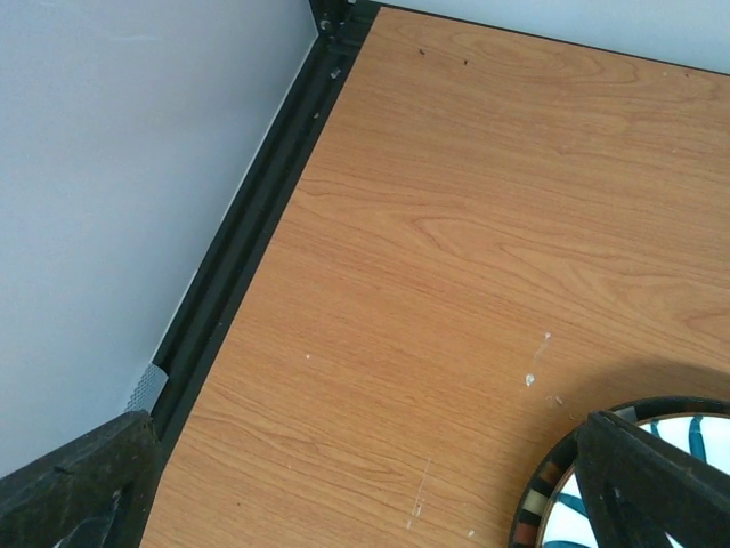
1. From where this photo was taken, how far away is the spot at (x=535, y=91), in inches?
~14.8 inches
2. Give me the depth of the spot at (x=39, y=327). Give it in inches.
~11.1 inches
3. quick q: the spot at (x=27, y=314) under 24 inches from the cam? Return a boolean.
true
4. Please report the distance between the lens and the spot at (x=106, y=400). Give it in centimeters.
~35.9 centimeters
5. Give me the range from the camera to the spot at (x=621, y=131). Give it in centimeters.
~35.4 centimeters
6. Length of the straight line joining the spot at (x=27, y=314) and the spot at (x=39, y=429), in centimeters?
~9.3 centimeters
